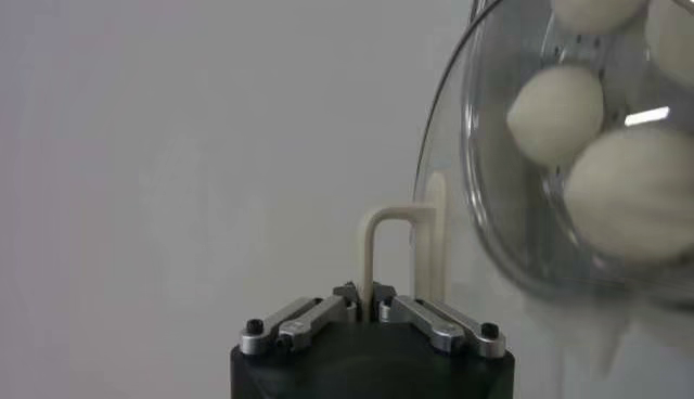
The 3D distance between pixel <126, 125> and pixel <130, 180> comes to 8.1 centimetres.
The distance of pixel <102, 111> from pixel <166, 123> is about 9.7 centimetres.
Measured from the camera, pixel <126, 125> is 51.5 centimetres away.
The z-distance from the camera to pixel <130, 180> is 51.6 centimetres.
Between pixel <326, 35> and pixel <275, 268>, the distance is 34.1 centimetres.
